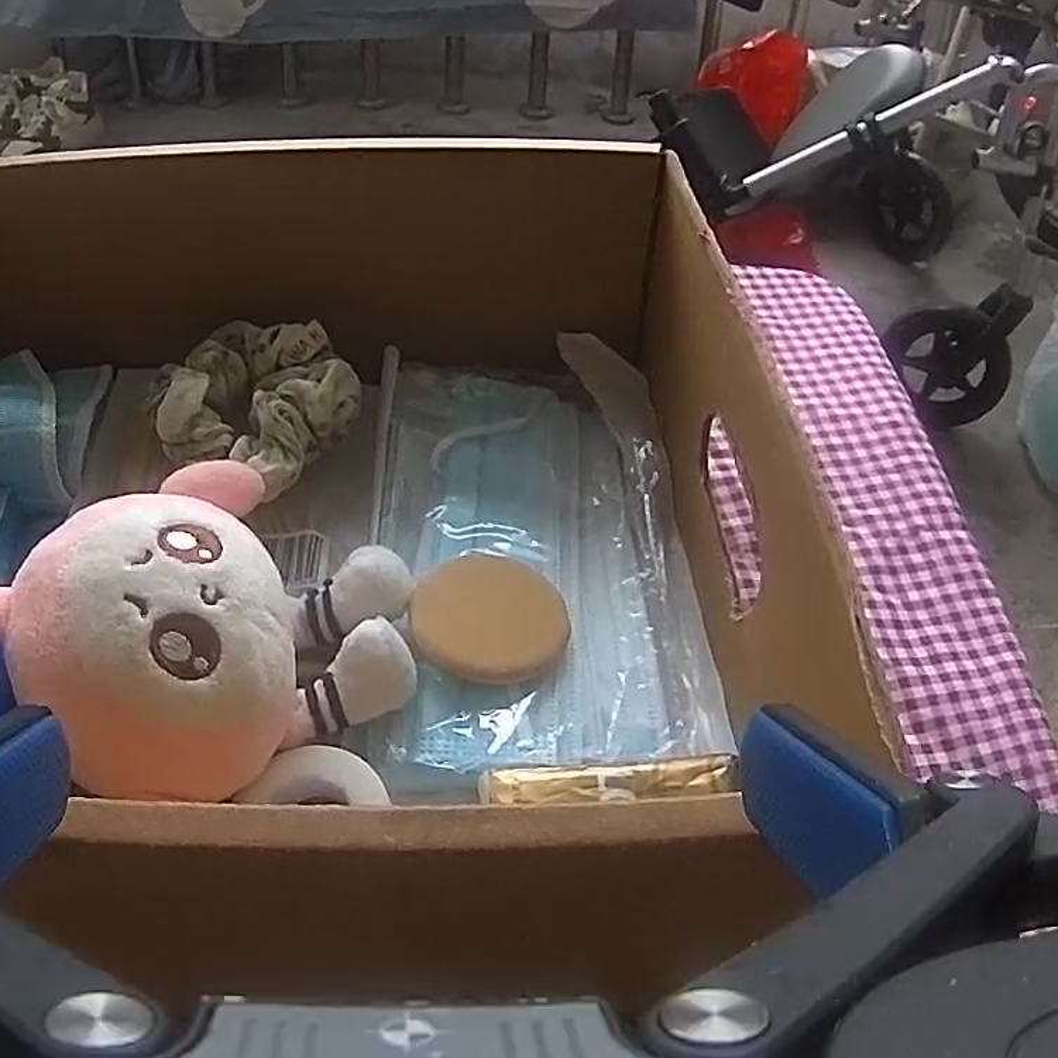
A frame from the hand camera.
**Question:** In the photo, compared with the green scrunchie at column 256, row 399, is the tan round puff at column 491, row 618 down or up? Answer in JSON.
**Answer:** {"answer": "down"}

**Question:** To get to the cardboard box at column 220, row 209, must the pink checked cloth at column 911, row 491 move right or left in the picture? Answer in JSON.
**Answer:** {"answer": "left"}

**Question:** In the photo, is the pink checked cloth at column 911, row 491 further right or further left than the tan round puff at column 491, row 618? Answer in JSON.
**Answer:** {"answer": "right"}

**Question:** Across the image, toward the pink checked cloth at column 911, row 491, which way does the pink plush toy at column 164, row 632 need to go? Left or right? Answer in JSON.
**Answer:** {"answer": "right"}

